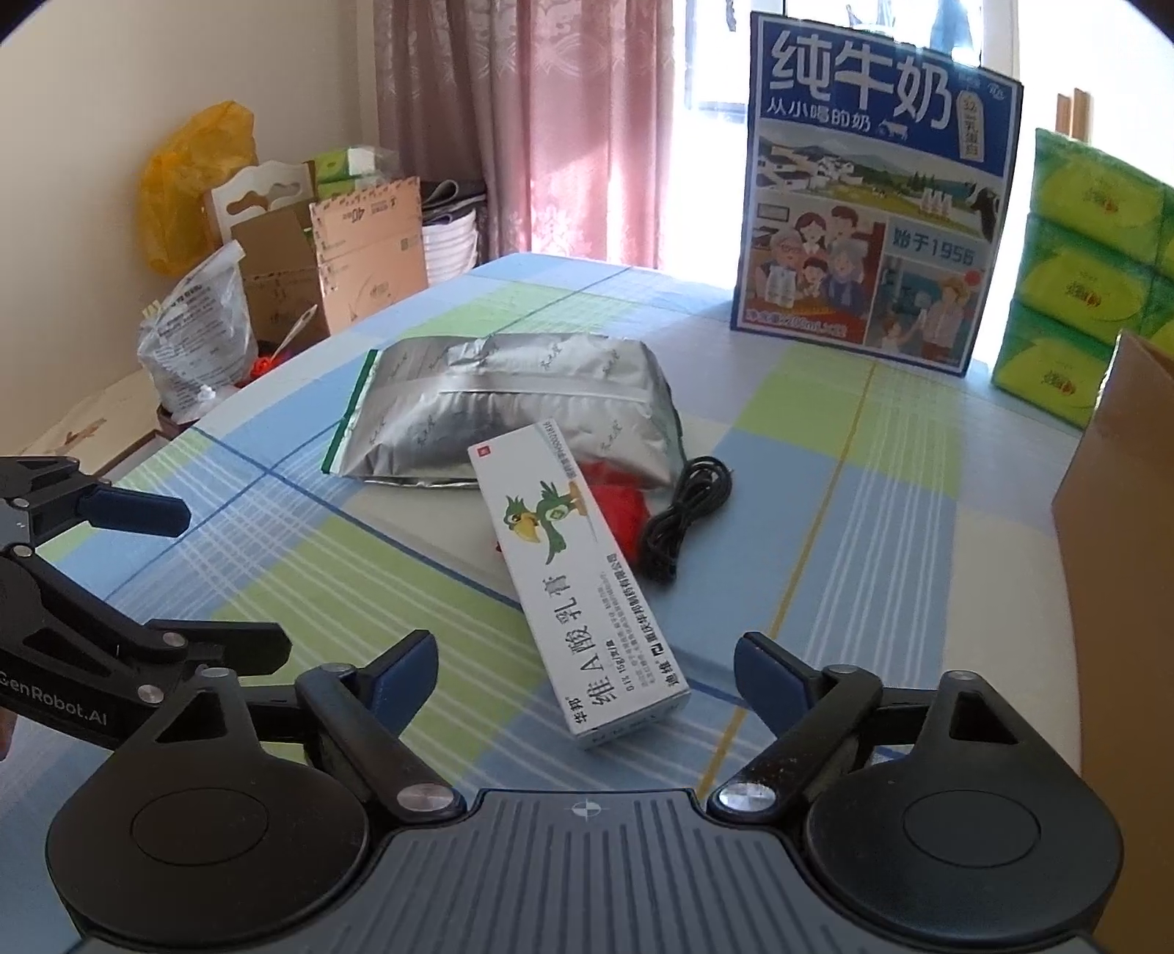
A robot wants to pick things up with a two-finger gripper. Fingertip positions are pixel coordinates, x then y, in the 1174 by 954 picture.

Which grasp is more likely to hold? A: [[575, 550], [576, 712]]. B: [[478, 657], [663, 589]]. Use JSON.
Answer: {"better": "B", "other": "too_narrow"}

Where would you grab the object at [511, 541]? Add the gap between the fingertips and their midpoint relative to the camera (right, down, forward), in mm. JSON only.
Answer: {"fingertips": [[451, 611], [656, 550]], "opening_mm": 85, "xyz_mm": [-10, 28, 210]}

